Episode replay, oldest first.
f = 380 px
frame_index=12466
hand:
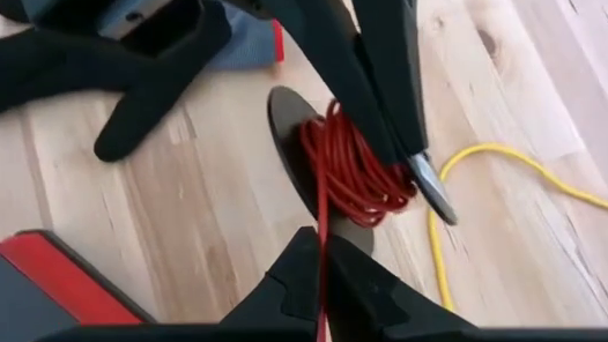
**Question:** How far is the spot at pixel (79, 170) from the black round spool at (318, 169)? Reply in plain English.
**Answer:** Close to 206 millimeters.

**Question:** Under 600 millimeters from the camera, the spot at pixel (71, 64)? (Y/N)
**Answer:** Y

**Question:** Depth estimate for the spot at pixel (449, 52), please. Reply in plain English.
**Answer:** Maybe 314 millimeters.

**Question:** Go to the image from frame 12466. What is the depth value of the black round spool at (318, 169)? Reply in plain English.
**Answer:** It's 114 millimeters away.

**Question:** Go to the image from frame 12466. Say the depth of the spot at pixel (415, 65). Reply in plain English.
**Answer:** The depth is 96 millimeters.

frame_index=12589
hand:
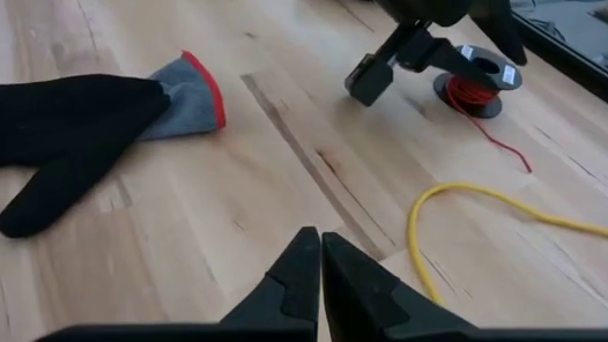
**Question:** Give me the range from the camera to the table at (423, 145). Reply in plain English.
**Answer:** Around 311 millimeters.

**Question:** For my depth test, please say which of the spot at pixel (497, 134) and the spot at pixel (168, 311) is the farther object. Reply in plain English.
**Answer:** The spot at pixel (497, 134), I'd say.

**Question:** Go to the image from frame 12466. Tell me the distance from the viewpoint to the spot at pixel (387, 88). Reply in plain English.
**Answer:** Around 90 millimeters.

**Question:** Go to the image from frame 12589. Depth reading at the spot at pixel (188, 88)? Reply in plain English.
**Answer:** Roughly 269 millimeters from the viewpoint.

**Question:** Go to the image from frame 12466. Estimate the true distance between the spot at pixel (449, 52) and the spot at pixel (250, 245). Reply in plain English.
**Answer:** 224 millimeters or so.

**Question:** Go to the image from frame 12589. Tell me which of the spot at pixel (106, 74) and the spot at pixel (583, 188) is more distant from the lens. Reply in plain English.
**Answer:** The spot at pixel (583, 188) is further.

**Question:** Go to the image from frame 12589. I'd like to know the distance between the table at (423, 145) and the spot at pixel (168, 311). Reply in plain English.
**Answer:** roughly 229 millimeters

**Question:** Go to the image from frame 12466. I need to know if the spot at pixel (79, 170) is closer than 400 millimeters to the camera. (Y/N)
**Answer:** Y

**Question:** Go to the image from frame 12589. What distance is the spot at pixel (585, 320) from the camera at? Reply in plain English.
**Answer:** I'd say 230 millimeters.

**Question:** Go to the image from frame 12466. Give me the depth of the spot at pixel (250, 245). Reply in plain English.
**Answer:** Somewhere near 251 millimeters.

